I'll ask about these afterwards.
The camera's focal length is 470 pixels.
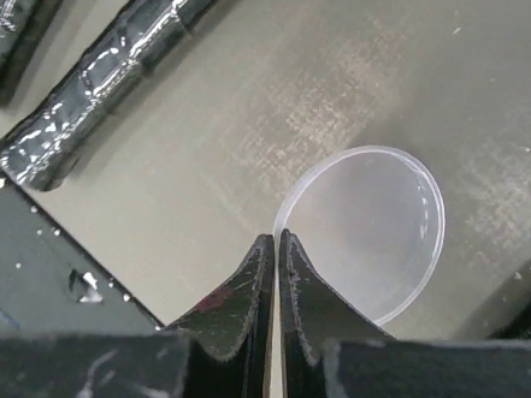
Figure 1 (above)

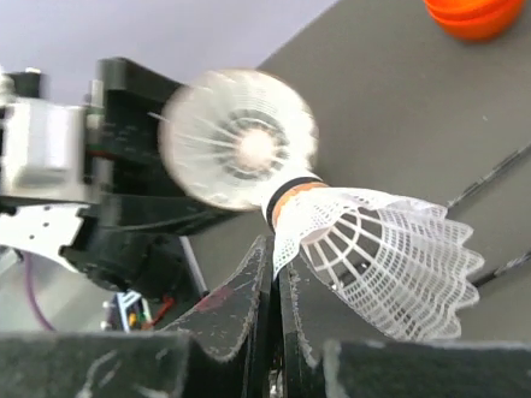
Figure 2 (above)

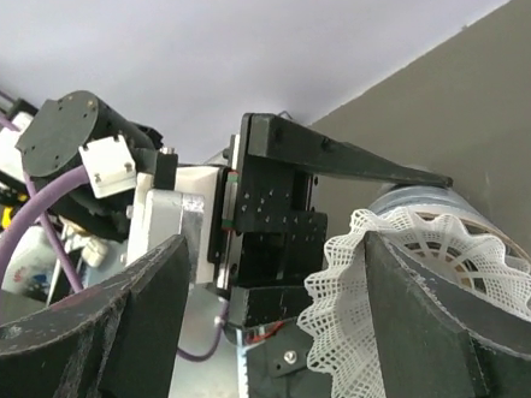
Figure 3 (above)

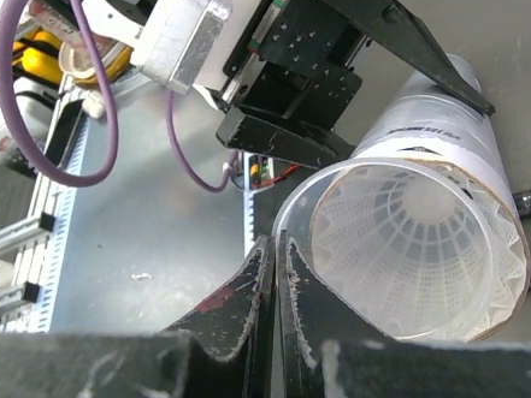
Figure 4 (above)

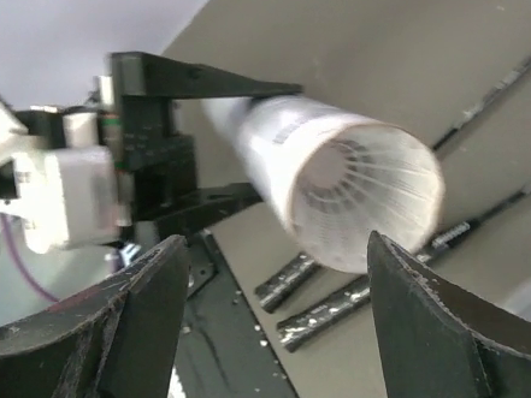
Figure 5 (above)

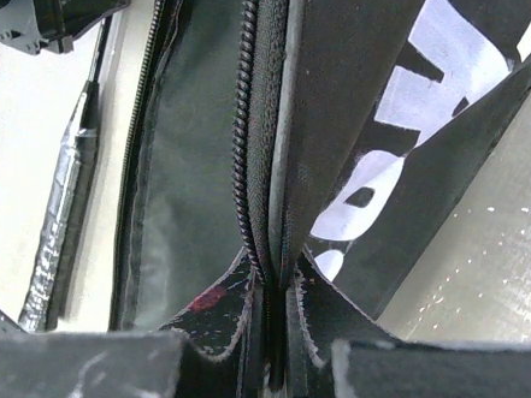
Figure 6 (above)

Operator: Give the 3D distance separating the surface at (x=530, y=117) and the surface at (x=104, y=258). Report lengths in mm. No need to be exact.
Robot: 311 millimetres
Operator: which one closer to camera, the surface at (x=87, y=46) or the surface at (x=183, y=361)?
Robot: the surface at (x=183, y=361)
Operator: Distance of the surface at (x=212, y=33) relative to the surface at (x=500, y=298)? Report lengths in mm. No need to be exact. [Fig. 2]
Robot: 582 millimetres
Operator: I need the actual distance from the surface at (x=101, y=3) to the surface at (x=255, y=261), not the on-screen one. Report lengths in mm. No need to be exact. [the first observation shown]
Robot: 147 millimetres
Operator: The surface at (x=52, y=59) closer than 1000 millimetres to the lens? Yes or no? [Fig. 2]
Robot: yes
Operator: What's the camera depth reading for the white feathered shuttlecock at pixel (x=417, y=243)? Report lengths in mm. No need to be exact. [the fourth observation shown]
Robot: 174 millimetres
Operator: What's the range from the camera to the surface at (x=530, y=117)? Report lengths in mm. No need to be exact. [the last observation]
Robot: 227 millimetres
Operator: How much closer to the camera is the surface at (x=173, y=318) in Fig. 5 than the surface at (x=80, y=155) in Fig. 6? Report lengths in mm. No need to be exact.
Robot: 228 millimetres
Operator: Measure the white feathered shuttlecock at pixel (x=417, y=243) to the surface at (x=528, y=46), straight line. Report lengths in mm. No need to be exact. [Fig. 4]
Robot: 405 millimetres
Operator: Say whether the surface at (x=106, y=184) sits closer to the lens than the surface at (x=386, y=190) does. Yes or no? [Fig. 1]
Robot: no
